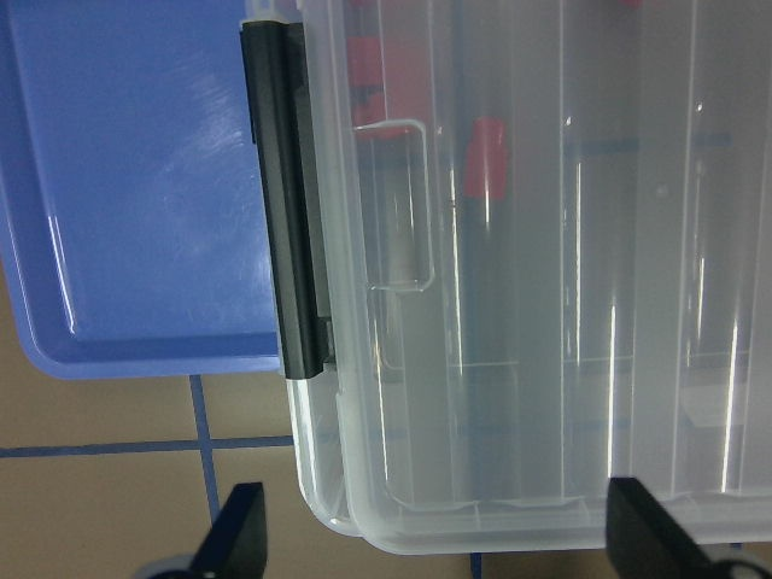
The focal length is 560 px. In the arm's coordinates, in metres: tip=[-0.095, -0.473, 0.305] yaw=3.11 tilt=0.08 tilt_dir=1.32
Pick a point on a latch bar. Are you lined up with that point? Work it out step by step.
Latch bar: at (281, 205)
Where the gripper would land: (413, 289)
Gap right in the picture ≈ -0.066 m
Gap up in the picture ≈ 0.077 m
Picture right, in the arm's axes = (cos(yaw), sin(yaw)) = (cos(3.11), sin(3.11)) = (-1.000, 0.032)
Picture up, in the arm's axes = (-sin(yaw), cos(yaw)) = (-0.032, -1.000)
Move = gap right × picture right + gap up × picture up = -0.066 × (-1.000, 0.032) + 0.077 × (-0.032, -1.000) = (0.064, -0.079) m
Goal = tip + move = (-0.095, -0.473) + (0.064, -0.079) = (-0.031, -0.552) m
Length of the move = √(0.064² + (-0.079)²) = 0.102 m
Lined up (within 0.02 m)? 0.102 ≥ 0.02, so no
